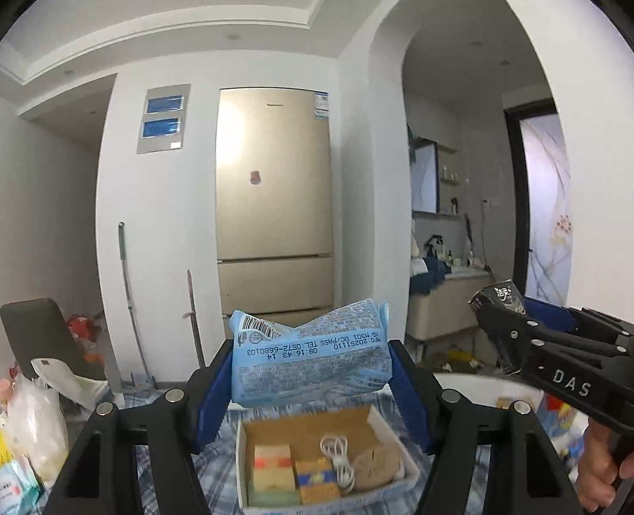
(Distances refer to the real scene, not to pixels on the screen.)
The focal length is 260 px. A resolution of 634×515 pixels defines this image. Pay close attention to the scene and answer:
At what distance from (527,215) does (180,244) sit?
242.7 centimetres

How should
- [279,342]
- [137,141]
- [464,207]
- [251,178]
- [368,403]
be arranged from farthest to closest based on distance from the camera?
[464,207] > [137,141] > [251,178] > [368,403] > [279,342]

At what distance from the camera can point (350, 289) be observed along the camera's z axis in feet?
5.433

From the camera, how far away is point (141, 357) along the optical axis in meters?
1.413

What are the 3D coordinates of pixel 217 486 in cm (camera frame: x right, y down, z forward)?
(-14.4, 32.7, 24.5)

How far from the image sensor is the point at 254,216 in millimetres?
1090

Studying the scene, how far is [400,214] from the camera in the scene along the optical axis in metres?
1.371

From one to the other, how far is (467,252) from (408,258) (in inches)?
35.22

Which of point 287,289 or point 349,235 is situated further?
point 349,235

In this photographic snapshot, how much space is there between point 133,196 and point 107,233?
311 millimetres

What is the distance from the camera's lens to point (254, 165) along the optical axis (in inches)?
41.94

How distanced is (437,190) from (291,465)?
6.877 feet

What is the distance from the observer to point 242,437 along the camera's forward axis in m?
0.337

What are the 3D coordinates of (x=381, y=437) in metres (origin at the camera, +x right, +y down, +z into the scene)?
(0.112, 0.302, 0.356)

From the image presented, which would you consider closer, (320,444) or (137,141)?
(320,444)

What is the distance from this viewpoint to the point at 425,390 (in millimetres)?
75

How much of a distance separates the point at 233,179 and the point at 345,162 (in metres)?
0.854

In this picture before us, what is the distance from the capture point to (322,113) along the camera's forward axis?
112.3 centimetres

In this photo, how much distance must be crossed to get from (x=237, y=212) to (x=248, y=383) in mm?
1056

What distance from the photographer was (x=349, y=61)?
1415 mm

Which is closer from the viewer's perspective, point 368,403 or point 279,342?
point 279,342

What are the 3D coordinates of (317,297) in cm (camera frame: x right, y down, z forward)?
(0.1, 18.4, 120.4)

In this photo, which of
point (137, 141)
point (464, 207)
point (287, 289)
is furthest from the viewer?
point (464, 207)
